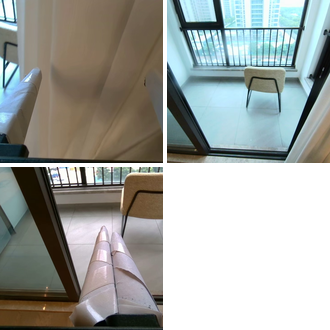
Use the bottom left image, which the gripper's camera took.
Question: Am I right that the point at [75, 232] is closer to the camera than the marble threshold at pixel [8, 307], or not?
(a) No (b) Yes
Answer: a

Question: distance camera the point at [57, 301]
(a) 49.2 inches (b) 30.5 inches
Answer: a

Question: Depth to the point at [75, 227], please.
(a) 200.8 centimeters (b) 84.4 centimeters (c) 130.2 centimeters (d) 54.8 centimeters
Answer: a

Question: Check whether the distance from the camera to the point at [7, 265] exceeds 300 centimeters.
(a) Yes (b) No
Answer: b

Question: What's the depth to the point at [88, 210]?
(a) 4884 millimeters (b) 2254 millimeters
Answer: b

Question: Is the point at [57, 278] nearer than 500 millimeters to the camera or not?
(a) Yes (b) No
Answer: b

